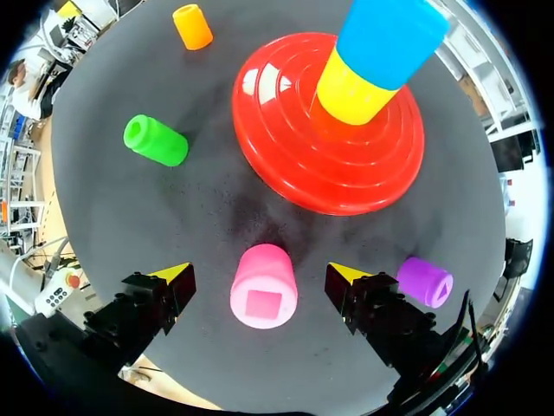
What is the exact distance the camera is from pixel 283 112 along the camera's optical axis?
109mm

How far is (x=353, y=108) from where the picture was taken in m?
0.09

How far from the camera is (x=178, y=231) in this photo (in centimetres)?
13.5

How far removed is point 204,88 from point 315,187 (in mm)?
130

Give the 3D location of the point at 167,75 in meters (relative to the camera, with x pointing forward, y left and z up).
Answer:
(0.138, 0.105, 0.134)

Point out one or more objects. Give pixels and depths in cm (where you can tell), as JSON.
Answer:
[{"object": "pink cylinder", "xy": [262, 286], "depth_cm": 7.8}, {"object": "purple cylinder", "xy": [426, 281]}]

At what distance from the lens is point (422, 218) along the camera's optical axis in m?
0.12

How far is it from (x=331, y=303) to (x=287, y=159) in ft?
0.39

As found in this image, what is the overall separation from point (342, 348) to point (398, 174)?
0.17m

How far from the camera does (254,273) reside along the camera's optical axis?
83mm

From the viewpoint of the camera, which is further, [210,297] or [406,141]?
[210,297]

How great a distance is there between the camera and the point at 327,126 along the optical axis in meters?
0.11

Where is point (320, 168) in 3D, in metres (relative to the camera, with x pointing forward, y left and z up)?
(0.108, -0.033, 0.021)

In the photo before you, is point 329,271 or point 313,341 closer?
point 329,271

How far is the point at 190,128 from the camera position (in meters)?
0.14

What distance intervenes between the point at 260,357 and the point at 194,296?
89 mm

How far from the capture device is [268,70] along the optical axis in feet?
0.36

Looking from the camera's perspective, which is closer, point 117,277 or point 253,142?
point 253,142
